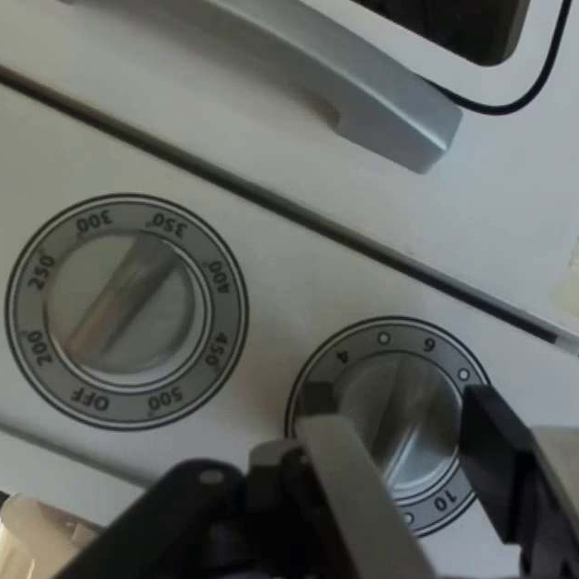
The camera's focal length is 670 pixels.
The width of the numbered dial at [126, 297] is 5.6 cm.
From the lens, the temperature dial at [391, 368] is about 17.0 cm away.
The range from the camera to the oven handle at [400, 118] is 15.2 cm.
